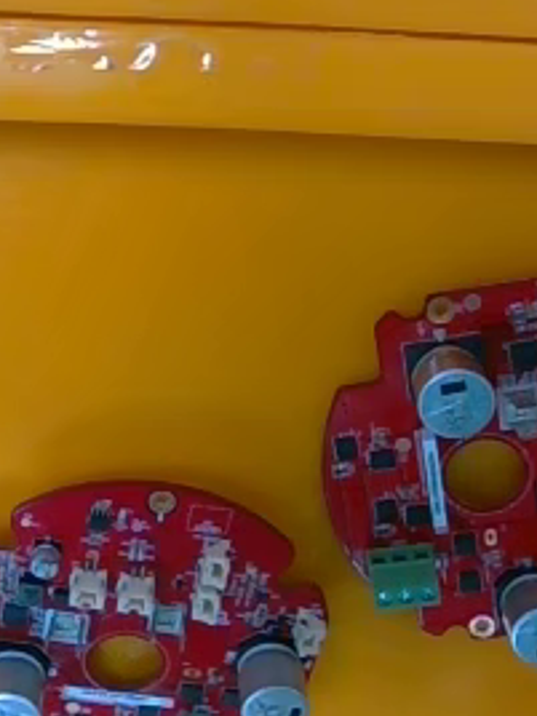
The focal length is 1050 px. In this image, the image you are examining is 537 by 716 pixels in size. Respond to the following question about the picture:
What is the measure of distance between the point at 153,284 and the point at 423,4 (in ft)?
0.317

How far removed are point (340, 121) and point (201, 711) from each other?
0.165m

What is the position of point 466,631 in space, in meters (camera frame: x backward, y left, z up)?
(-0.276, -0.050, -0.070)

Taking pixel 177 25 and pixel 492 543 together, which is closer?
pixel 177 25

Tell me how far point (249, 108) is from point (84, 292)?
85 millimetres

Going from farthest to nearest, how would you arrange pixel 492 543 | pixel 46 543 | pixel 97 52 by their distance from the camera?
pixel 492 543 > pixel 46 543 > pixel 97 52

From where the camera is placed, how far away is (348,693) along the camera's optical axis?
0.918 feet

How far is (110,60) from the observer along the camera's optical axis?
0.504 ft

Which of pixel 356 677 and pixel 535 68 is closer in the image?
pixel 535 68

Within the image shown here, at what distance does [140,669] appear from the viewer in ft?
0.859

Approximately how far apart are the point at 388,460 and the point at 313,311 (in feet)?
0.132

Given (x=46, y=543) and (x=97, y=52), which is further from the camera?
(x=46, y=543)

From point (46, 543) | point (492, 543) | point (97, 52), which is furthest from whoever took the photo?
point (492, 543)

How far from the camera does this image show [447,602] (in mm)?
264

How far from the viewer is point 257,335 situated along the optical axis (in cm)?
24.1

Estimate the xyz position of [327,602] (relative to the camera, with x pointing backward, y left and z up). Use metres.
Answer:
(-0.269, -0.014, -0.061)

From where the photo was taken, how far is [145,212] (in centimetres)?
22.7

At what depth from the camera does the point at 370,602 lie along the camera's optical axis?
270 millimetres

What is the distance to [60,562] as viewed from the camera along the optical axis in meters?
0.239

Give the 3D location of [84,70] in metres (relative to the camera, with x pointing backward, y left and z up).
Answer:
(-0.154, 0.027, 0.043)

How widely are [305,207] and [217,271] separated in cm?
2.4

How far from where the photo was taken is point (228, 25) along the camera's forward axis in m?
0.155

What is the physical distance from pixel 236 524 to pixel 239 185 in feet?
0.250
